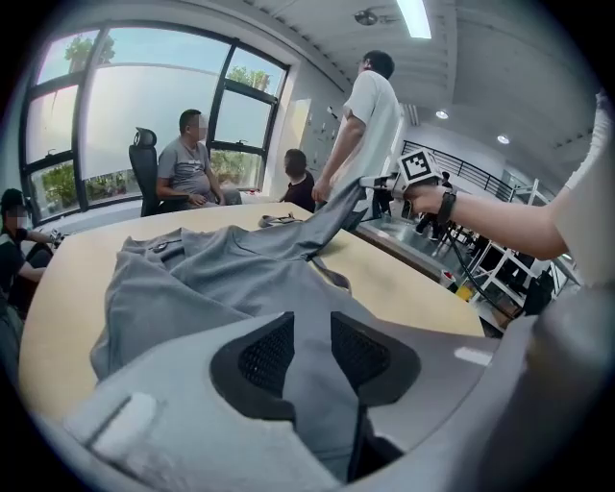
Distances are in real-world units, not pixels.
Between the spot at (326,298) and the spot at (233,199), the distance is one hundred forty-five centimetres.
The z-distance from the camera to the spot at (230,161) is one hundred seventy-eight centimetres.
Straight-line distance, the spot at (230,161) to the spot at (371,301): two hundred thirty-five centimetres.
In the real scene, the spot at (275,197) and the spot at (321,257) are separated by one hundred ninety-four centimetres, point to point.
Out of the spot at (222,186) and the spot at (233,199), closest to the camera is the spot at (233,199).
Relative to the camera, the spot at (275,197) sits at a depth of two hundred eleven centimetres.
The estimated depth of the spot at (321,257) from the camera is forty centimetres.
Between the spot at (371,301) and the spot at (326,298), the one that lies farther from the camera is the spot at (371,301).
